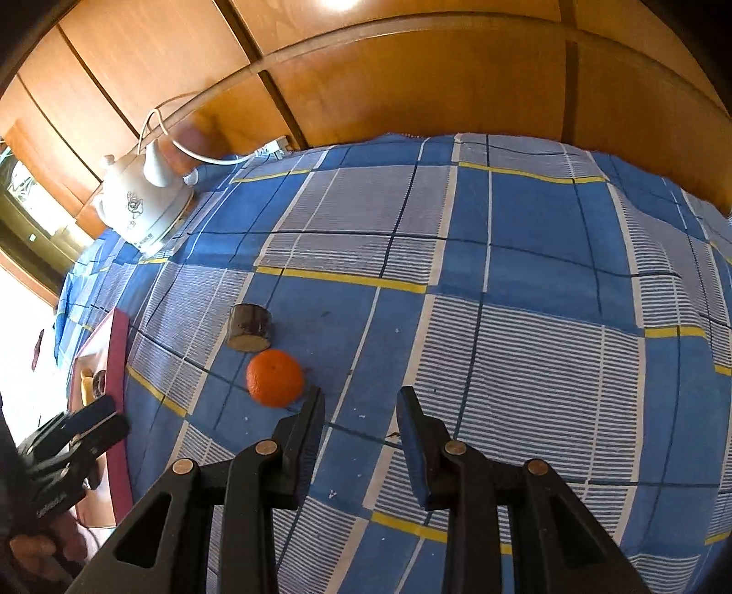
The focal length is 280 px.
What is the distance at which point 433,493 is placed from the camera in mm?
65

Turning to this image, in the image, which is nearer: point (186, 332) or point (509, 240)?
point (509, 240)

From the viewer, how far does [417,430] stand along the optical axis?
88 millimetres

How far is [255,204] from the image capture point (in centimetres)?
31.9

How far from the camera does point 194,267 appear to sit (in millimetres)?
297

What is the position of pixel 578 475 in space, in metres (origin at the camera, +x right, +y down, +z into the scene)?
(0.129, 0.093, 0.110)

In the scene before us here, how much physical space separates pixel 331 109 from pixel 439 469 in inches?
16.22

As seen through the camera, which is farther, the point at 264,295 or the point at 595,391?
the point at 264,295

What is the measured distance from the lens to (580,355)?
0.466ft

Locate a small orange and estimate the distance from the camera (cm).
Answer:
[275, 377], 16.7 cm

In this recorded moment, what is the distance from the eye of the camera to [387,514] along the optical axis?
0.446ft

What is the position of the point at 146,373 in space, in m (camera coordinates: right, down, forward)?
(-0.238, 0.061, 0.243)

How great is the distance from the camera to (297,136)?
0.366 metres

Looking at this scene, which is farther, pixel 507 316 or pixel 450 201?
pixel 450 201

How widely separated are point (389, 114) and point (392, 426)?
0.358 metres

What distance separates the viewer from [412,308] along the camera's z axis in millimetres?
194

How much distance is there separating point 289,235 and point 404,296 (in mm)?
139

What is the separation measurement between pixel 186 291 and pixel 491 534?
13.45 inches
